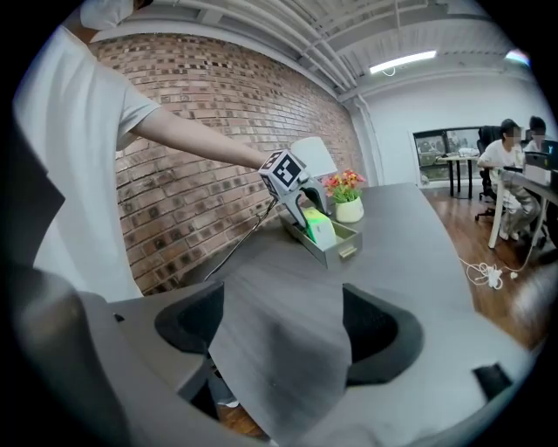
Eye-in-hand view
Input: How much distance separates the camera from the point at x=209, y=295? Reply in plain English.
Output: That's 0.063 m.
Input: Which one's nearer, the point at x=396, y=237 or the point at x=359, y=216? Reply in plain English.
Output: The point at x=396, y=237, I think.
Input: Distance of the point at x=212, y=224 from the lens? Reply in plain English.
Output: About 0.593 m from the camera.
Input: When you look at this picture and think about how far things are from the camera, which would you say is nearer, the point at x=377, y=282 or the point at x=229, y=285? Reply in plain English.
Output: The point at x=377, y=282 is nearer the lens.
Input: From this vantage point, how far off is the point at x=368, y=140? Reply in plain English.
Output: 2.615 m or so.
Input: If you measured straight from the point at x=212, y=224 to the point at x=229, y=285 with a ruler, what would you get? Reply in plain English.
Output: Straight line: 0.358 m.
